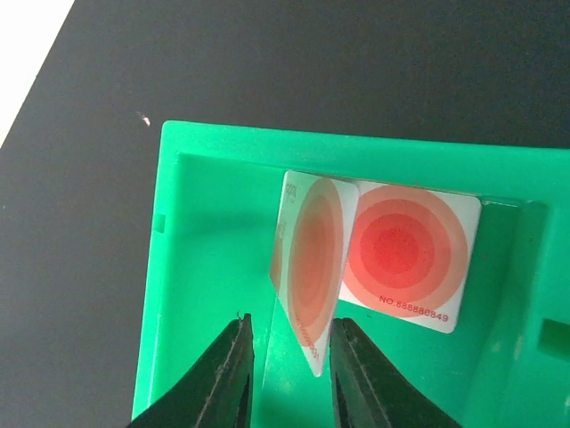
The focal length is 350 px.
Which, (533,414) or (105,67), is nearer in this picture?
(533,414)

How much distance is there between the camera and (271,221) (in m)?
0.169

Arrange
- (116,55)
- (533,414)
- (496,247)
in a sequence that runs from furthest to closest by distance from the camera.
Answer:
(116,55), (496,247), (533,414)

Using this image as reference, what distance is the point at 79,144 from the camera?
290 mm

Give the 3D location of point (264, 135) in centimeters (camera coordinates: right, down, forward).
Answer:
(-0.5, -2.2, 9.7)

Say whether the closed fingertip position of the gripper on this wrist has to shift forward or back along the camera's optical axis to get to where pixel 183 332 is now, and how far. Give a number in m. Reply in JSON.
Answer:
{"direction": "forward", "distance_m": 0.036}

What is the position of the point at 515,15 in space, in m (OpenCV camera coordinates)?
(0.089, -0.076, 0.131)

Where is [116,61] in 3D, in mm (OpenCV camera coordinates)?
(-126, -116, 262)

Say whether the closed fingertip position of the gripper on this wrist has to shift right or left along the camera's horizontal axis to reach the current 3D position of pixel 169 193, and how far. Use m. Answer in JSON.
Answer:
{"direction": "left", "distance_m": 0.040}

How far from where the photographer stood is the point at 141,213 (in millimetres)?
249

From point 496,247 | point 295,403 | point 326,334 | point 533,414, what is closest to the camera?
point 533,414

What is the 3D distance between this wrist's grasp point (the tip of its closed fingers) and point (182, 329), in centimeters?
5.5

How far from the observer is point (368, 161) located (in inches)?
3.23

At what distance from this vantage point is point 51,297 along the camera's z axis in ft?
1.050

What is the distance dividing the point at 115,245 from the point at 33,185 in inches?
5.53

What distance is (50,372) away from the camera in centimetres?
32.3

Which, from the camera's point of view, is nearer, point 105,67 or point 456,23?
point 456,23

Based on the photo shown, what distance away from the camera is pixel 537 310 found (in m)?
0.066

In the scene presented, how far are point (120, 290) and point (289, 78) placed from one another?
0.198 metres

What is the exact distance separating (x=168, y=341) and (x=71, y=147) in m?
0.243

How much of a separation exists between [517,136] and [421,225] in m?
0.048

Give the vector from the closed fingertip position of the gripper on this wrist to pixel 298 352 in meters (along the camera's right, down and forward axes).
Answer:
(0.006, 0.038, 0.084)

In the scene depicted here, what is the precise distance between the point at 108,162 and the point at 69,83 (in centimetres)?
9.1

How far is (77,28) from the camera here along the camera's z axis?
290mm

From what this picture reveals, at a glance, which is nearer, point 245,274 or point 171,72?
point 245,274

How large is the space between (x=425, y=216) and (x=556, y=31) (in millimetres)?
80

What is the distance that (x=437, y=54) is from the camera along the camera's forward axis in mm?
145
